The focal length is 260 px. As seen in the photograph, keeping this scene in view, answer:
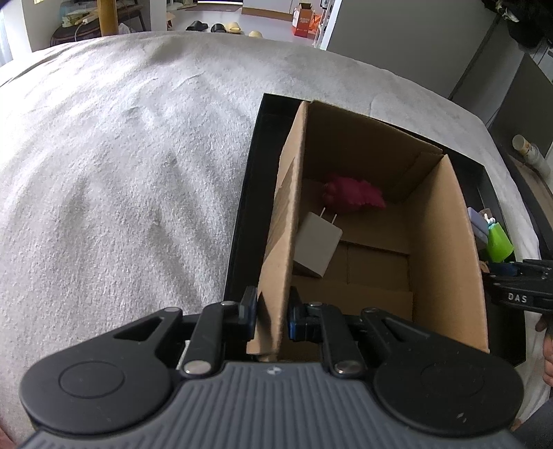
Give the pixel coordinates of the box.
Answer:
[277,263]

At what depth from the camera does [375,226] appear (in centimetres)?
26.0

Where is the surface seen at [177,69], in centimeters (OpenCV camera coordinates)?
(-19.0, -32.0, 41.5)

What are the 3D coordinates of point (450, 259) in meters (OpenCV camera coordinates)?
(0.153, 0.025, 0.183)

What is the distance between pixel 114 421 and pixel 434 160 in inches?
11.31

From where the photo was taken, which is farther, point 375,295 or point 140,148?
point 140,148

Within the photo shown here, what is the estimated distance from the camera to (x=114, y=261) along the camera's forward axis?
215mm

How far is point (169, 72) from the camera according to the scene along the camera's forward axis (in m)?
0.407

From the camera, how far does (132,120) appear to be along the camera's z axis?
314 mm

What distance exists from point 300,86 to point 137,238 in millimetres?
385

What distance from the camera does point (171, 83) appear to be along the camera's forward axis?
382 mm

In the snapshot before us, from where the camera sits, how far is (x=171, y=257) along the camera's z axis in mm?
227

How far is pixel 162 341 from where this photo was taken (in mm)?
70

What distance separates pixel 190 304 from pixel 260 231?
0.311 feet

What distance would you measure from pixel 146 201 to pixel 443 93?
195.4cm

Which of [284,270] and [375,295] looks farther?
[375,295]

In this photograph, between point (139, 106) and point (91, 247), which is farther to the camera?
point (139, 106)

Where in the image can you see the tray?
[249, 193]

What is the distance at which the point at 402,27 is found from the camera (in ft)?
3.345
